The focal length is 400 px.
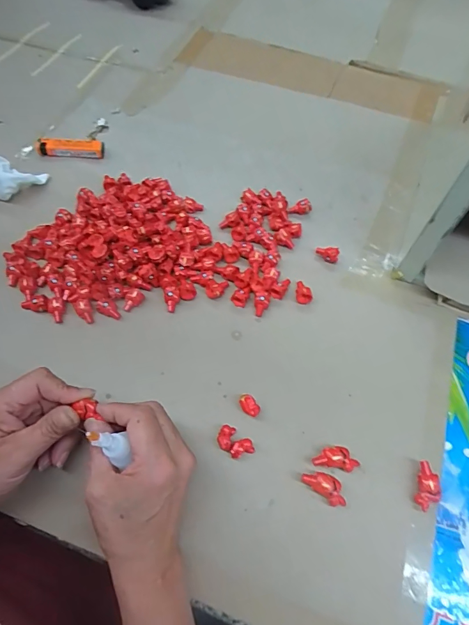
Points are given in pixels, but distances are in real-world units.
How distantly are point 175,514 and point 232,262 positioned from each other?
0.257m

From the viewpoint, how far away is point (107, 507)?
0.267m

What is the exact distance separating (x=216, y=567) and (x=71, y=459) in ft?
0.491

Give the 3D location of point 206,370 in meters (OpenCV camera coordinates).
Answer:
(-0.027, 0.055, 0.381)

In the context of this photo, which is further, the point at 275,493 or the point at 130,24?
the point at 130,24

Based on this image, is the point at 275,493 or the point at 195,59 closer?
the point at 275,493

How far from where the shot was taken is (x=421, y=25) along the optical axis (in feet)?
2.464

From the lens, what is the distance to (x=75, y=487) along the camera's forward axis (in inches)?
13.38

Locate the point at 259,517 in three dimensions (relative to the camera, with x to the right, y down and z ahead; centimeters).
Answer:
(2.0, 17.0, 33.0)

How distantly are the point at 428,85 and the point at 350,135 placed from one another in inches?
7.02

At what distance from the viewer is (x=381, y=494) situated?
33.4 cm

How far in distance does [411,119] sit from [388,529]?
1.741 feet

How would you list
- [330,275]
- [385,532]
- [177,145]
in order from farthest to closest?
[177,145], [330,275], [385,532]

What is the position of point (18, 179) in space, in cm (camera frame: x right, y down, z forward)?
(-24.0, -14.8, 44.1)

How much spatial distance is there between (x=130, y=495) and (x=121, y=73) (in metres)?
0.580

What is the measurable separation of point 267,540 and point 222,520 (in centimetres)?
4.0

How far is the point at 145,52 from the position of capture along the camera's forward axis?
2.000 feet

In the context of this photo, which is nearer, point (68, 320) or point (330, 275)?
point (68, 320)

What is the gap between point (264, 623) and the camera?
0.986 ft

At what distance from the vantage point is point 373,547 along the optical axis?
12.48 inches

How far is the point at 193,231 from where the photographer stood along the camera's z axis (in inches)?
17.41

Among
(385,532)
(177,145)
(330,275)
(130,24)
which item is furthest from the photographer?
(130,24)

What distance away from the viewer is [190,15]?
660 millimetres
